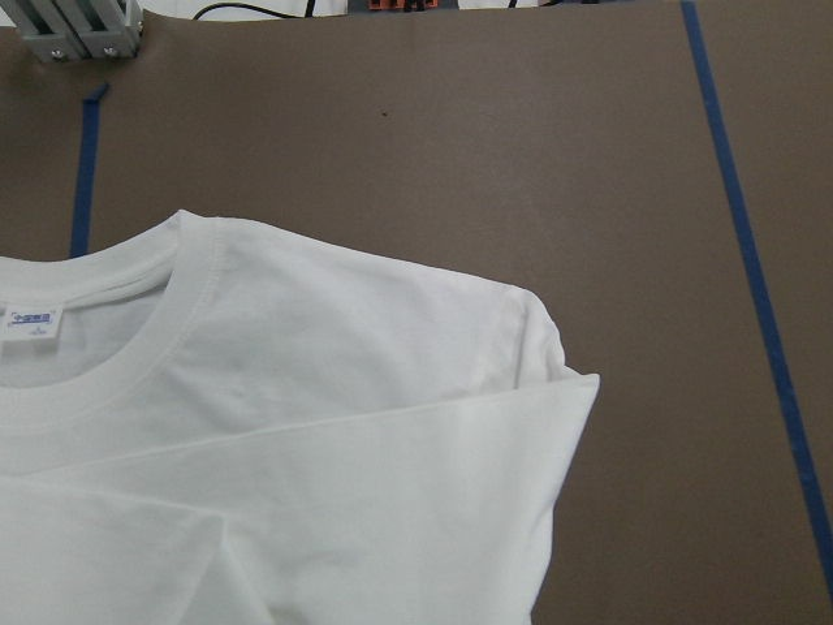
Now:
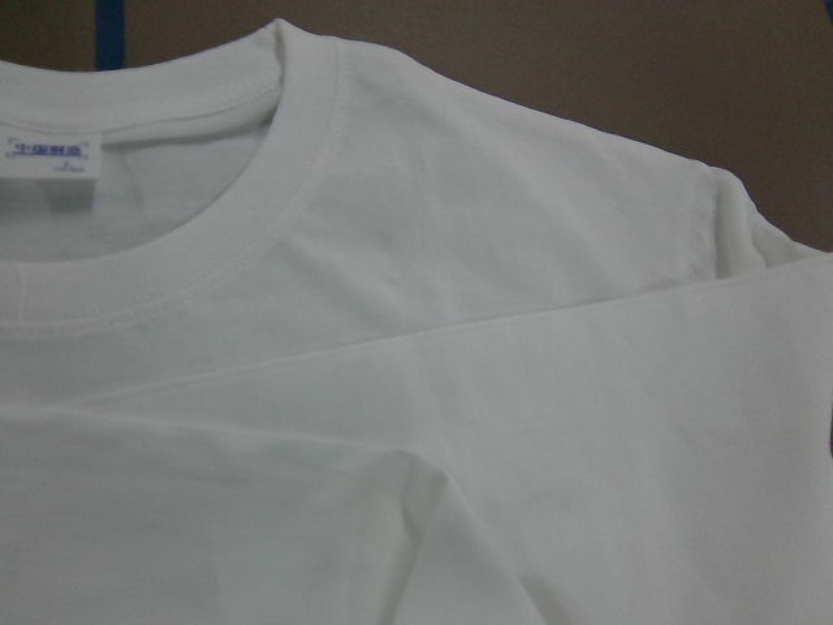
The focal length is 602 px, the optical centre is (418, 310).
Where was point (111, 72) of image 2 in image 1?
[73, 260]
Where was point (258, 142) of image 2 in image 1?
[158, 300]
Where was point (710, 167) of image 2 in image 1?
[521, 289]
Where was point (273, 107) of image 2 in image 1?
[170, 274]
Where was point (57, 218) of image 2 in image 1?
[35, 360]
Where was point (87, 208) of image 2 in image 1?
[55, 352]
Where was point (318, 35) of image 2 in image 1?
[205, 217]
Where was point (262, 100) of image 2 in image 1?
[165, 269]
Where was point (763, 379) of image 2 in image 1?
[495, 480]
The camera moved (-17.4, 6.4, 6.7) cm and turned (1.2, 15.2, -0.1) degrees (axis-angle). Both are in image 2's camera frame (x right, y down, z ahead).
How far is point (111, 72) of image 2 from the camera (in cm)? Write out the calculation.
Same point in image 1: (73, 260)
Lens distortion: small
Without the rotation = (73, 260) rotated by (-1.2, -15.2, 0.1) degrees = (-183, 262)
Shift in x = -183 - 111 = -294 px
Pixels from centre = -183 - 418 = -601 px
Depth = (focal length * move right - pixels from centre * move ahead) / shift = (602 * (-17.4) - (-601) * 6.7) / (-294) = (-10474.8 - (-4026.7)) / (-294) = -6448.1 / (-294) = 21.9 cm
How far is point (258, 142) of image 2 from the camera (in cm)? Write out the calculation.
Same point in image 1: (158, 300)
Lens distortion: small
Without the rotation = (158, 300) rotated by (-1.2, -15.2, 0.1) degrees = (-62, 311)
Shift in x = -62 - 258 = -320 px
Pixels from centre = -62 - 418 = -480 px
Depth = (focal length * move right - pixels from centre * move ahead) / shift = (602 * (-17.4) - (-480) * 6.7) / (-320) = (-10474.8 - (-3216)) / (-320) = -7258.8 / (-320) = 22.7 cm
